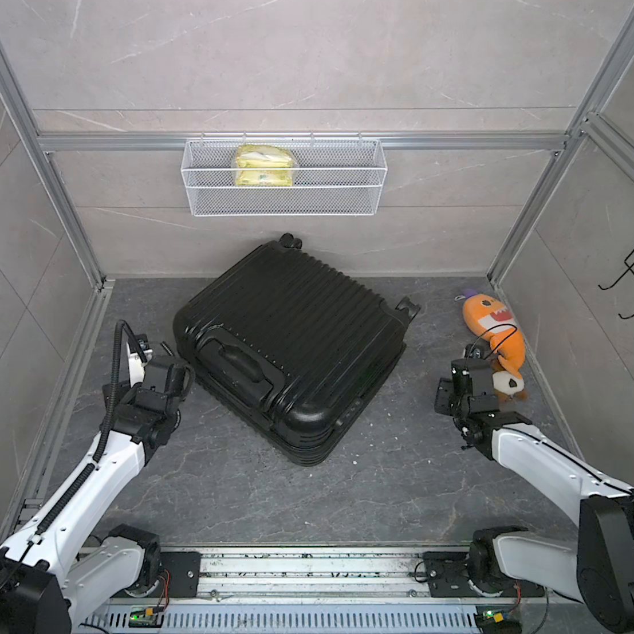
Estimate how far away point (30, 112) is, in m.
0.89
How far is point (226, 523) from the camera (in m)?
0.81
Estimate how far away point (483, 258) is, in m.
1.23
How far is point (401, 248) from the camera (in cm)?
119.7
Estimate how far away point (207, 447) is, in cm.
90.7
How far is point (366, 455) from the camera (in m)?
0.90
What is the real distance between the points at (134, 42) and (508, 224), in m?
1.00
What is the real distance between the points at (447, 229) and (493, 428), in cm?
67.5
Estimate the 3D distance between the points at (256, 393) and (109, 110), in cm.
67.9
